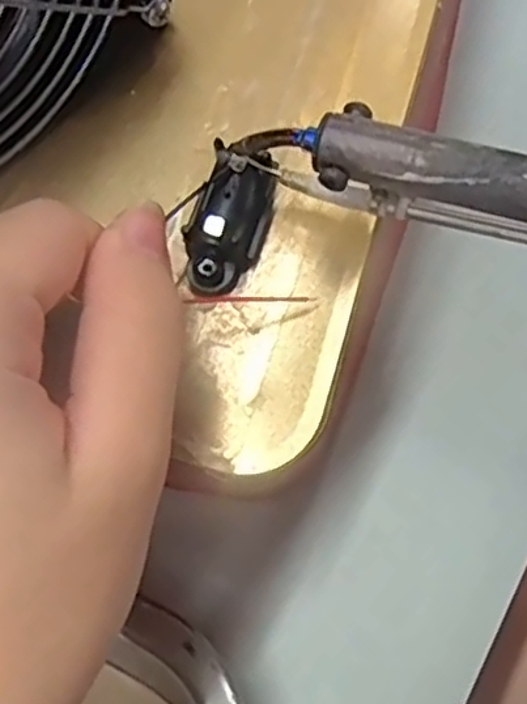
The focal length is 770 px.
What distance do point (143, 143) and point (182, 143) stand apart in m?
0.011

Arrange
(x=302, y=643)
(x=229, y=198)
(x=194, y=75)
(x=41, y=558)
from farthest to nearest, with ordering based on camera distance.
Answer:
(x=302, y=643) > (x=194, y=75) > (x=229, y=198) > (x=41, y=558)

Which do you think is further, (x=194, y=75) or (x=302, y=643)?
(x=302, y=643)

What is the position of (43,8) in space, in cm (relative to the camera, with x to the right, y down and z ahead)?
(-4.9, -7.7, 17.1)

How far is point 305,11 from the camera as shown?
209 mm

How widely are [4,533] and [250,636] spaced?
12.4 cm

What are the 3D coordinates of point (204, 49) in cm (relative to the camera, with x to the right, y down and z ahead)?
(-1.6, -8.2, 20.6)

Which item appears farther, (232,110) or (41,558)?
(232,110)

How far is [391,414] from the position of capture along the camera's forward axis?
0.238 meters

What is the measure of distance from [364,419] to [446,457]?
1.10 inches

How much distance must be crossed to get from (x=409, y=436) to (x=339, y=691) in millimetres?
76

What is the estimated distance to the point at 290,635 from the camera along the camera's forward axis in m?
0.226

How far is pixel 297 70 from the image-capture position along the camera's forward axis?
0.668 feet

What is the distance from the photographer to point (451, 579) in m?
0.228

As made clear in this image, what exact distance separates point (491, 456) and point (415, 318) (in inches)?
1.89

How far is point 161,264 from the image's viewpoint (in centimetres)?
15.5

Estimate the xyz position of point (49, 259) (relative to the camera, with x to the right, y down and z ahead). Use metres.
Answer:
(-0.038, -0.017, 0.138)

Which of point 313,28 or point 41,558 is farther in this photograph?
point 313,28

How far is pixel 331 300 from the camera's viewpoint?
184 millimetres

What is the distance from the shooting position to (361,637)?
0.741ft

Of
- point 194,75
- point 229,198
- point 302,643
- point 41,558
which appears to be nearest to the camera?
point 41,558

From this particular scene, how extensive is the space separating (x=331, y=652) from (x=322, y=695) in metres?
0.012

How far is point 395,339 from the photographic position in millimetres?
239
